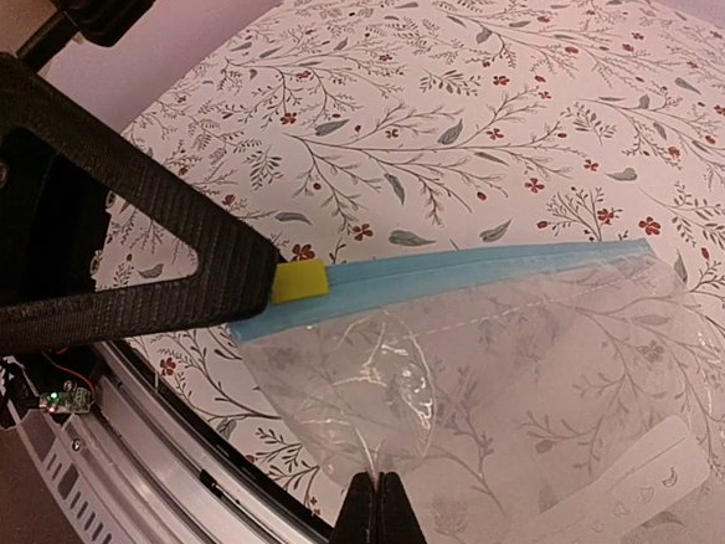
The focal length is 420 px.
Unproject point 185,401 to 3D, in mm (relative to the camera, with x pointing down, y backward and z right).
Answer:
(89, -264, -121)

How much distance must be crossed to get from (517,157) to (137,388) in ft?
1.111

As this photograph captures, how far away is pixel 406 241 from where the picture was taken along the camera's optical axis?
0.290 meters

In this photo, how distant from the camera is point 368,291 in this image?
110mm

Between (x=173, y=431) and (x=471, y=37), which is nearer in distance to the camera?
(x=173, y=431)

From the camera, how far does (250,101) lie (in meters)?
0.422

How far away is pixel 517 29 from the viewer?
1.325 feet

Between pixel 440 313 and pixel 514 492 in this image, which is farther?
pixel 440 313

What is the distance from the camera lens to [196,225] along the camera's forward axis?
3.02 inches

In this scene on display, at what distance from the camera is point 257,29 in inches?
20.49

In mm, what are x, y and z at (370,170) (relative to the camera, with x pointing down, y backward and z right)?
(-80, -331, 6)

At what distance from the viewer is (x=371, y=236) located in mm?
298

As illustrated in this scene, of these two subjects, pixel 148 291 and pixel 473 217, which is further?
pixel 473 217

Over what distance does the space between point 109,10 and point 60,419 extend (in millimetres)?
318

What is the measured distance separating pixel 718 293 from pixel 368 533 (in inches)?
11.33

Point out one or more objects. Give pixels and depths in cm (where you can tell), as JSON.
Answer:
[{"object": "yellow slider", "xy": [301, 281], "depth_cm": 9.8}, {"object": "zip-top bag", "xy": [530, 374], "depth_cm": 22.7}, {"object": "zipper", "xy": [468, 268]}]

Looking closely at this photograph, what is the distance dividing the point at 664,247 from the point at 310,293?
0.879 feet

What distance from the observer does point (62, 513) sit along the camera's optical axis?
0.231 meters
